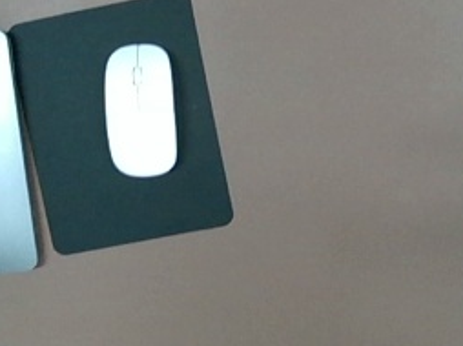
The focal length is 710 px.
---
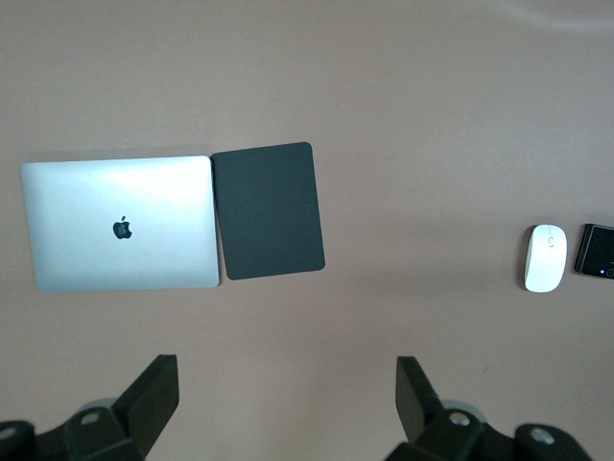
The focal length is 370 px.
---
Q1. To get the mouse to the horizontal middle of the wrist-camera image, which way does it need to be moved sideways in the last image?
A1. left

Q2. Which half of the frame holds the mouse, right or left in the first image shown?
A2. left

